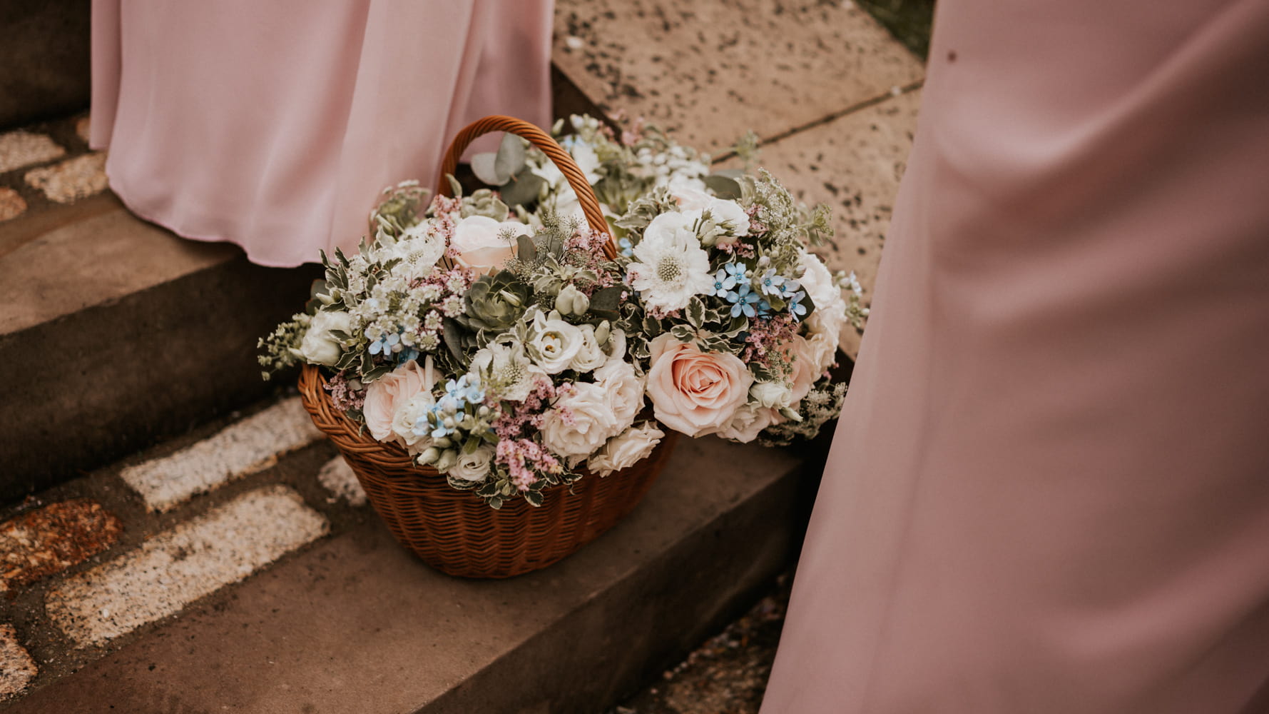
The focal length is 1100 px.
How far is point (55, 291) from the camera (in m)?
1.075
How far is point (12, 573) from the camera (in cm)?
103.0
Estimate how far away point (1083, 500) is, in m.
0.776
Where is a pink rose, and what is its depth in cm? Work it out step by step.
Location: (695, 386)
Edge pixels: (651, 366), (739, 407)
Span in pixels = √((739 - 651)² + (407 - 366)²) = 97 px
Actual span ≈ 7.6 cm
Distance from the camera = focal length × actual span / span in pixels = 1100 × 7.6 / 97 = 86.2 cm
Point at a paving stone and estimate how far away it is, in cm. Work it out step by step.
Location: (183, 564)
Edge pixels: (53, 622), (309, 508)
Span in pixels = √((309 - 53)² + (622 - 508)²) = 280 px
Actual span ≈ 27.0 cm
Distance from the camera = focal length × actual span / span in pixels = 1100 × 27.0 / 280 = 106.1 cm
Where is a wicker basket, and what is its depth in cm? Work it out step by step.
Location: (467, 513)
Edge pixels: (475, 575), (505, 117)
Span in pixels = √((505 - 475)² + (575 - 117)²) = 459 px
Actual span ≈ 39.0 cm
Distance from the camera = focal length × actual span / span in pixels = 1100 × 39.0 / 459 = 93.5 cm
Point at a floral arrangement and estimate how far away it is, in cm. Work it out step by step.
Location: (580, 322)
Edge pixels: (265, 352), (854, 291)
Span in pixels = √((854 - 265)² + (352 - 291)²) = 592 px
Actual span ≈ 46.9 cm
Distance from the camera = focal length × actual span / span in pixels = 1100 × 46.9 / 592 = 87.1 cm
